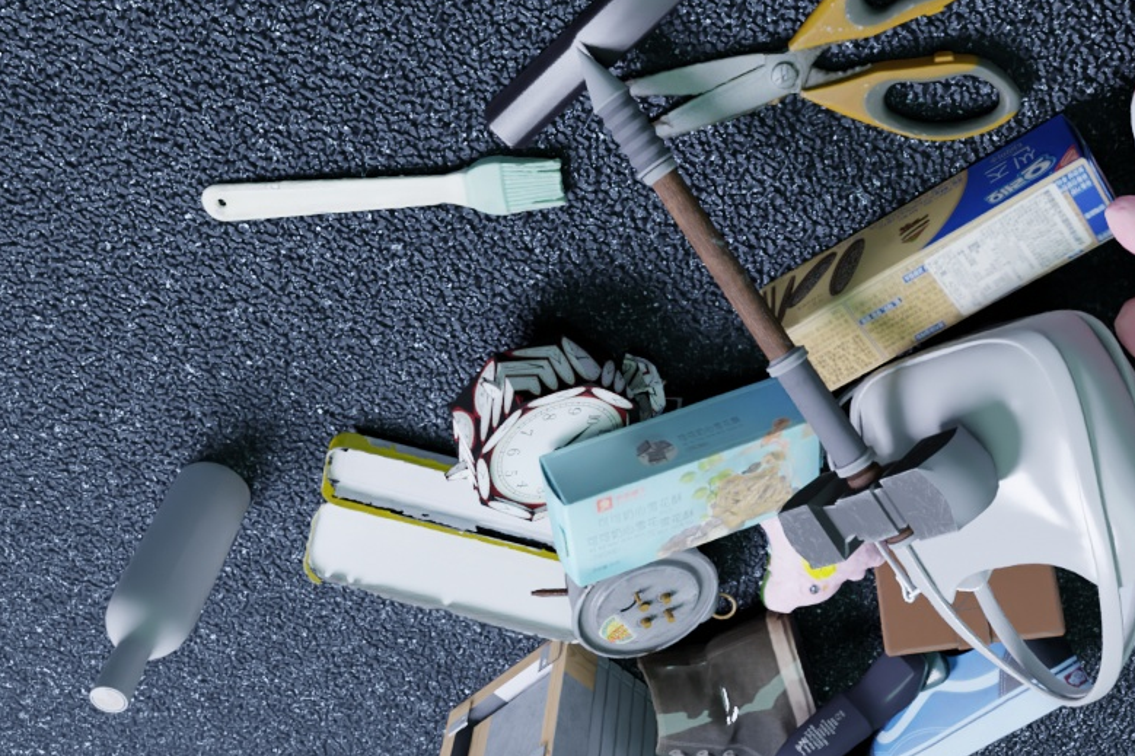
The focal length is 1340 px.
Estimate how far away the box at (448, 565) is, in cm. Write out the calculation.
Edges: (306, 546), (572, 610)
Real size ≈ 19.0 cm
Size in pixels = √((572 − 306)² + (610 − 546)²) = 274 px
Depth = focal length × real size / size in pixels = 1340 × 19.0 / 274 = 92.9 cm
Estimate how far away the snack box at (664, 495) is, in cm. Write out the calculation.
Edges: (551, 533), (817, 436)
Real size ≈ 17.6 cm
Size in pixels = √((817 − 551)² + (533 − 436)²) = 283 px
Depth = focal length × real size / size in pixels = 1340 × 17.6 / 283 = 83.3 cm
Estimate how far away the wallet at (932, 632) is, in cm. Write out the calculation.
Edges: (878, 610), (1059, 596)
Real size ≈ 12.5 cm
Size in pixels = √((1059 − 878)² + (610 − 596)²) = 182 px
Depth = focal length × real size / size in pixels = 1340 × 12.5 / 182 = 92.0 cm
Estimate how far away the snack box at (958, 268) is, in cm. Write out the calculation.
Edges: (792, 340), (1097, 165)
Real size ≈ 20.3 cm
Size in pixels = √((1097 − 792)² + (340 − 165)²) = 352 px
Depth = focal length × real size / size in pixels = 1340 × 20.3 / 352 = 77.3 cm
